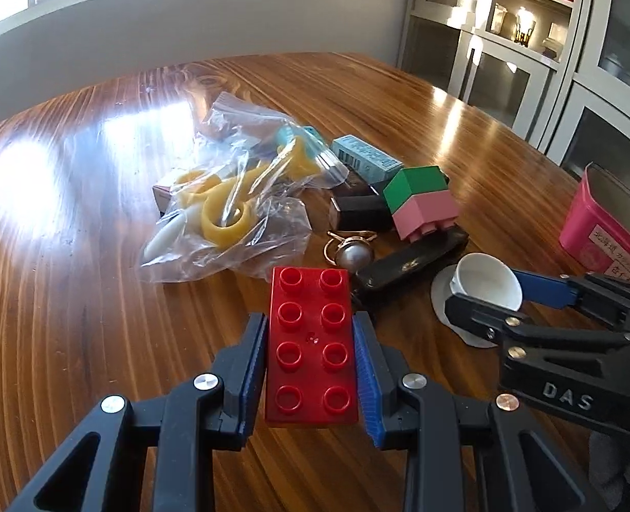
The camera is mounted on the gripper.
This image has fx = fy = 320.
- Let me know the depth of the glossy wooden table at (55, 308). Use a full sentence.
- The estimated depth of the glossy wooden table at (55, 308) from the camera is 6.0 inches.
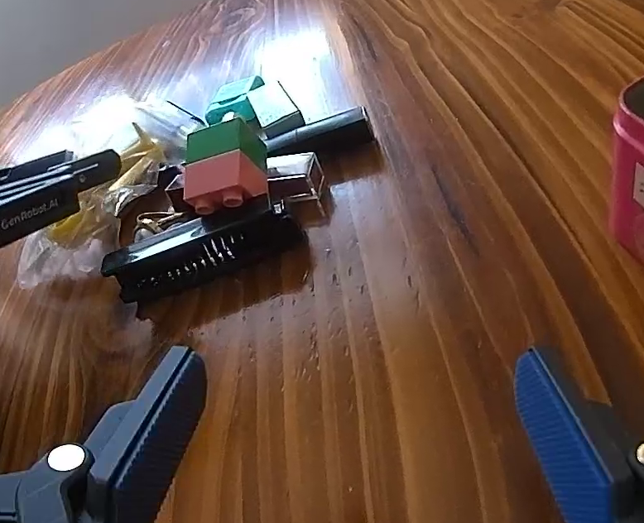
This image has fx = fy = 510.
- Let me know the depth of the spot at (153, 216). Use a full sentence.
- The estimated depth of the spot at (153, 216) from the camera is 11.2 inches.
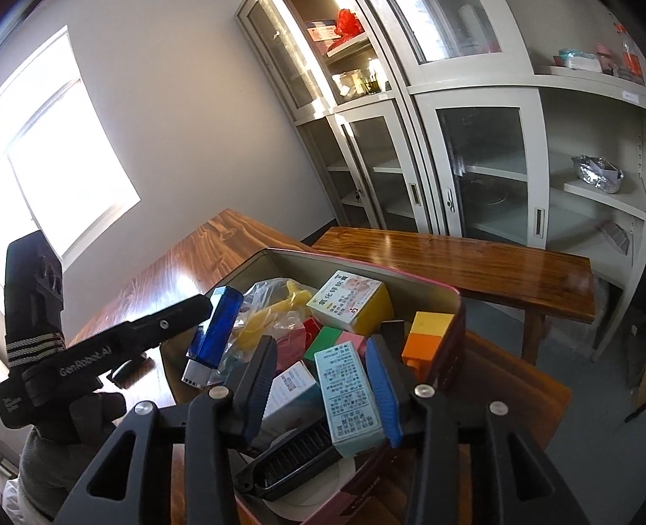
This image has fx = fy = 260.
- Let me know the depth of the yellow-and-white carton at (350, 299). Use a full sentence.
- The estimated depth of the yellow-and-white carton at (350, 299) from the camera is 7.8 inches.
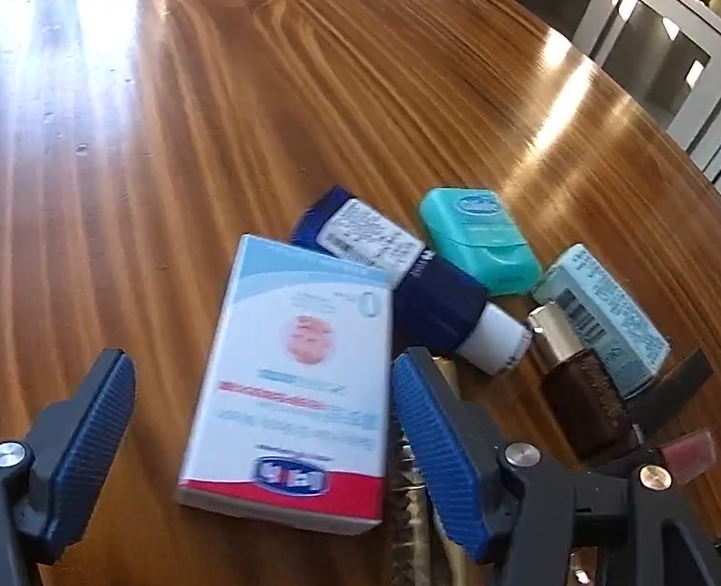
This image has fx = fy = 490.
- Let me know the depth of the spot at (579, 148). Use a full sentence.
- The estimated depth of the spot at (579, 148) from the camera is 12.6 inches.
